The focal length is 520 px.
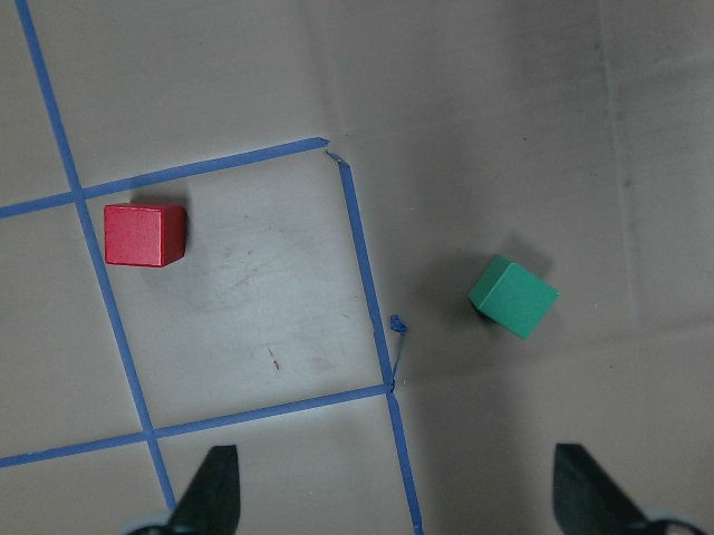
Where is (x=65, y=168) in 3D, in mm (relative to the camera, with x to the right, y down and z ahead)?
(-263, -90, 461)

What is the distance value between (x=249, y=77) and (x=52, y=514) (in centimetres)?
47.2

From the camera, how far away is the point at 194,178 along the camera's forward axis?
463 mm

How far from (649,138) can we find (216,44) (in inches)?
15.16

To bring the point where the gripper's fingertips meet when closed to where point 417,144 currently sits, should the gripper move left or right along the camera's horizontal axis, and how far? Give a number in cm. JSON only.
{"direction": "right", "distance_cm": 3.9}

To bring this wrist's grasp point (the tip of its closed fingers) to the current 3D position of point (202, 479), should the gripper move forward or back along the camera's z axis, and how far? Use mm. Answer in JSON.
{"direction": "back", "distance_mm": 36}

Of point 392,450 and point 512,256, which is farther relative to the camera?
point 392,450

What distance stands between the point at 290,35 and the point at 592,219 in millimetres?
311

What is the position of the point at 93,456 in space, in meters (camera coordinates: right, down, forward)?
(-0.263, 0.184, 0.509)

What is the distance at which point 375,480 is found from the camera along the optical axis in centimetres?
51.3

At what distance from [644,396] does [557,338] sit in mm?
105

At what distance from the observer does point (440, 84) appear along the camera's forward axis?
447mm

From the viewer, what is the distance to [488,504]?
517 mm

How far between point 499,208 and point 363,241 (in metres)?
0.126

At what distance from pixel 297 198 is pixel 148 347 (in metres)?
0.200

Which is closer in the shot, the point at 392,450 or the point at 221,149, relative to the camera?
the point at 221,149

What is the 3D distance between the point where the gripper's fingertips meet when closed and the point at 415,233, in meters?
0.325

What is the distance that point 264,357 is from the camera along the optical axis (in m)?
0.491

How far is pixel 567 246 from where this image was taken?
0.471 m

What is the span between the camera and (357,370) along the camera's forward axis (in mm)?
493

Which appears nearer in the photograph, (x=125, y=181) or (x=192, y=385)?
(x=125, y=181)

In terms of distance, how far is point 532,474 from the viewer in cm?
51.2

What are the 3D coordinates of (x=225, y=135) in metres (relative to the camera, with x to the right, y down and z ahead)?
(-0.118, -0.118, 0.456)

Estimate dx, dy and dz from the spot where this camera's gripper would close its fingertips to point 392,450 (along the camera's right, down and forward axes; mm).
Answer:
(19, 120, 347)

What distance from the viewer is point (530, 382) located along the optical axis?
494mm
